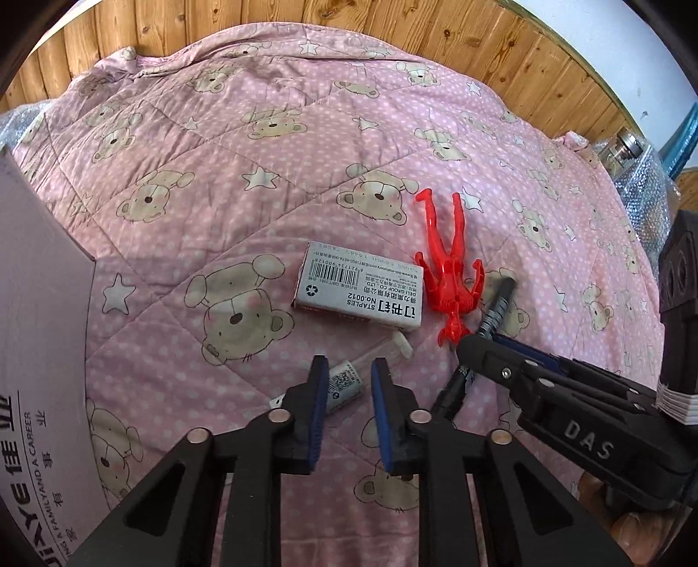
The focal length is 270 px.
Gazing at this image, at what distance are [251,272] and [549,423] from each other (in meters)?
0.160

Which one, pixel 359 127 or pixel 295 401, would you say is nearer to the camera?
pixel 295 401

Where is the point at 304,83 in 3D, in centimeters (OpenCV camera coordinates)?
(-5.2, -24.5, 23.6)

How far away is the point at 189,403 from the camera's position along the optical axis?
113 millimetres

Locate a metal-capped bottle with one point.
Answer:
[628,144]

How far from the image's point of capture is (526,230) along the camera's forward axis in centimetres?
22.0

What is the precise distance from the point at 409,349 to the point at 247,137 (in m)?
0.214

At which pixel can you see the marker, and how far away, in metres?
(500,300), 0.166 metres

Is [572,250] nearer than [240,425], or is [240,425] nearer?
[240,425]

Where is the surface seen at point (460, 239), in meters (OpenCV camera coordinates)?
(0.080, -0.041, 0.179)

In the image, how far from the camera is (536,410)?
2.85 inches

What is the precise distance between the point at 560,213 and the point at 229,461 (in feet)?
1.311

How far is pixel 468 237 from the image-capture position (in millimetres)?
194

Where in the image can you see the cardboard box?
(39, 349)

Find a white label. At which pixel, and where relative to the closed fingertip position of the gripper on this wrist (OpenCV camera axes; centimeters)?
[344,382], offset (-0.2, 0.8, -0.3)

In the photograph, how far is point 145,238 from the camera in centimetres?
14.0

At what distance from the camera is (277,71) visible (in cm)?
23.8

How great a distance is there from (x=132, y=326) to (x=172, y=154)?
153 mm

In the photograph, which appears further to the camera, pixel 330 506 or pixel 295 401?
pixel 330 506

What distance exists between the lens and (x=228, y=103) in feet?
0.684

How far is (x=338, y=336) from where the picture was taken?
0.470 ft
